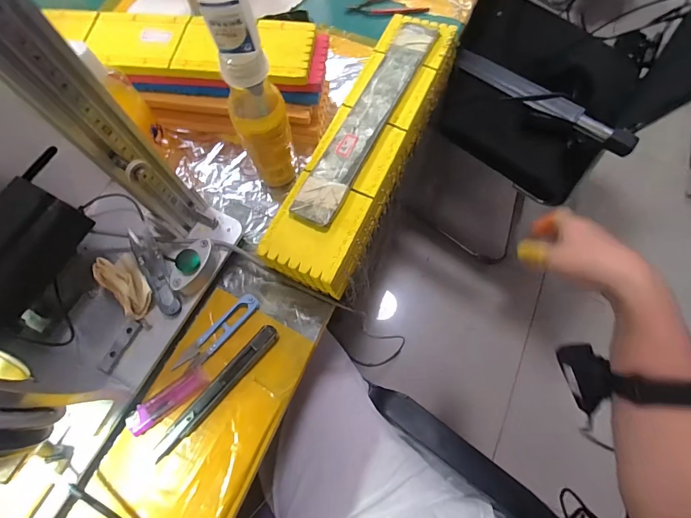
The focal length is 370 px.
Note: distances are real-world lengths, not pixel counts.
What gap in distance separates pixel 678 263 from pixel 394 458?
1512 mm

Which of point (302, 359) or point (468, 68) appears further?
point (468, 68)

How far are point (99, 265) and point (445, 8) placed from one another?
1.901 feet

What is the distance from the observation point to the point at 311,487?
476 mm

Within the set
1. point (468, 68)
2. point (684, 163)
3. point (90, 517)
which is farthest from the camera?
point (684, 163)

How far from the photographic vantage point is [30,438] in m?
0.234

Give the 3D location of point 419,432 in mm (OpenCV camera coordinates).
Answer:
(97, 228, 481)

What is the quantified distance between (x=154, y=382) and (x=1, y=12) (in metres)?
0.300

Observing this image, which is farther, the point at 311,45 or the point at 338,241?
the point at 311,45

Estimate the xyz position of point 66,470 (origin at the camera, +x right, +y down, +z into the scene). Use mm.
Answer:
(-244, 185, 321)

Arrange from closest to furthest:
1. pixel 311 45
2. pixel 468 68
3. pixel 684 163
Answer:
pixel 311 45 → pixel 468 68 → pixel 684 163

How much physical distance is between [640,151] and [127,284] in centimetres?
169.4

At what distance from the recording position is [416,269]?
1.193 meters

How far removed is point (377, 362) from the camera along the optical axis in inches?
43.79

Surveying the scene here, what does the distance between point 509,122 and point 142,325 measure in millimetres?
823

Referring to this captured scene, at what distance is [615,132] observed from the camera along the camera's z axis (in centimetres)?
60.4

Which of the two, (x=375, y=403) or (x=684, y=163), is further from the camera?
(x=684, y=163)

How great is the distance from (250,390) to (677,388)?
0.398 meters

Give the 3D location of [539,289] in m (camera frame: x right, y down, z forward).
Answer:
(0.610, 0.094, 1.151)

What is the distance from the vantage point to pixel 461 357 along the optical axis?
1.128 m

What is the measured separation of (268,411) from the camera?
13.81 inches

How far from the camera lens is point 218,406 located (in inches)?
13.76

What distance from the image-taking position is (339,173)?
36.1 cm
